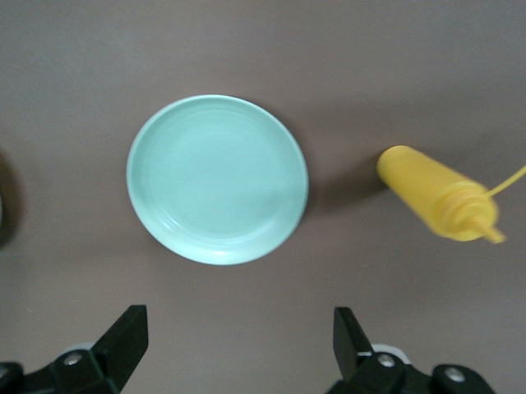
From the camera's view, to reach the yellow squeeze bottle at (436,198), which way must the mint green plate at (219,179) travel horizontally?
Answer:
right
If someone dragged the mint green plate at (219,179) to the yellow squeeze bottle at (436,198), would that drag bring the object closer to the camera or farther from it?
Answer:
closer
